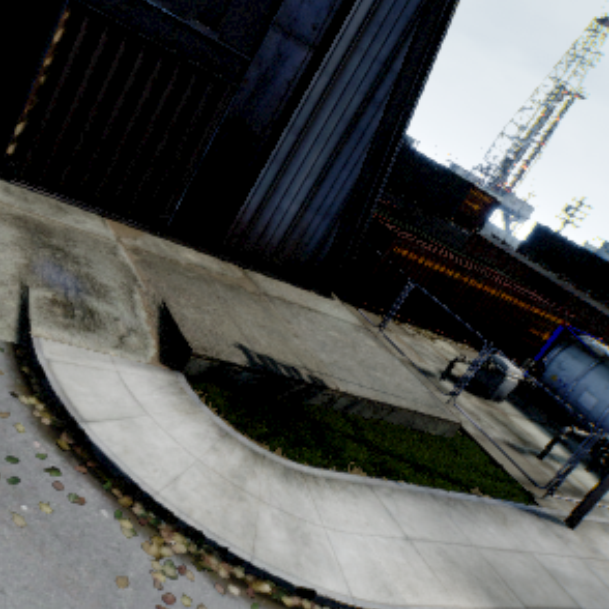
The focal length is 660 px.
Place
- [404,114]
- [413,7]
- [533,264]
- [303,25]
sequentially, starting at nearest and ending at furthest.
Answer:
[303,25] < [413,7] < [404,114] < [533,264]

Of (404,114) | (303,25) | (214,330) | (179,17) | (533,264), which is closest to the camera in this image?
(214,330)

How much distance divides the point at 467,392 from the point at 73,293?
47.5ft

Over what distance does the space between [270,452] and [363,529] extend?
198 cm

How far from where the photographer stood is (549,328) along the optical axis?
3089 cm

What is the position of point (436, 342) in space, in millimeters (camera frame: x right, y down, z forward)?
(4898, 1465, 26561)

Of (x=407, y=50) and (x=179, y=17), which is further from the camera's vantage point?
(x=407, y=50)

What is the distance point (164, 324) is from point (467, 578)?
23.5 ft

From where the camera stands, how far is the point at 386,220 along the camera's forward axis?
26.5 m

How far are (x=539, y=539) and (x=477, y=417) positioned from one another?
5.86m

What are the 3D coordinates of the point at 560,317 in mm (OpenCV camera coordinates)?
(10945, 568, 30820)

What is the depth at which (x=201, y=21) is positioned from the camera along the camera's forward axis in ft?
50.6

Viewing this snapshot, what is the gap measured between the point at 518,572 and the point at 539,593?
0.46 m

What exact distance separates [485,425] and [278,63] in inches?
467

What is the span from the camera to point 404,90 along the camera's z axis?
62.8 ft

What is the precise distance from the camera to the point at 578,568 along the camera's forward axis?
1481 centimetres

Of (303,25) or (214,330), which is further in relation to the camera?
(303,25)

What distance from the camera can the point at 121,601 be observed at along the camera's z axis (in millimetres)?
7241

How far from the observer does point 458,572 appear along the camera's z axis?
463 inches

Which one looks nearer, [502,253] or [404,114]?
[404,114]

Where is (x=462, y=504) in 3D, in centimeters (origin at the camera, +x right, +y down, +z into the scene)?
(319, 415, 1438)

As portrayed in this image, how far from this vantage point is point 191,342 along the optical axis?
12624 millimetres

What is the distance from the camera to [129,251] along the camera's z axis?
15.2 m
